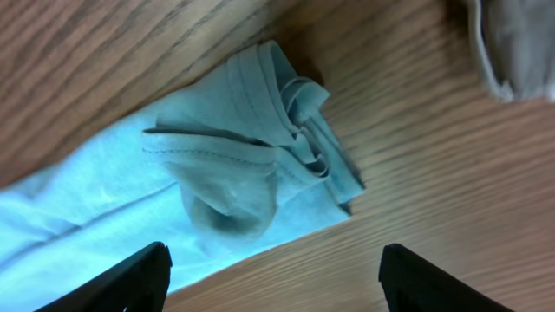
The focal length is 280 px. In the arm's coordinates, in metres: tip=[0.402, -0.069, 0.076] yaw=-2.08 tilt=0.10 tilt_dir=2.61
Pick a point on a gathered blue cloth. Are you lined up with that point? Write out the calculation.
Gathered blue cloth: pixel (217, 176)
Going straight down, the gripper lands at: (275, 165)
Gap right in the picture ≈ -0.029 m
Gap up in the picture ≈ -0.005 m
Picture right, in the arm's axes = (cos(yaw), sin(yaw)) = (cos(-2.08), sin(-2.08)) = (-0.487, -0.873)
Picture up, in the arm's axes = (-sin(yaw), cos(yaw)) = (0.873, -0.487)
Move = gap right · picture right + gap up · picture up = -0.029 · (-0.487, -0.873) + (-0.005) · (0.873, -0.487) = (0.010, 0.028) m
New position = tip + move = (0.402, -0.069) + (0.010, 0.028) = (0.412, -0.041) m
Length of the move = √(0.010² + 0.028²) = 0.030 m
Lined up (within 0.02 m)? 0.030 ≥ 0.02, so no
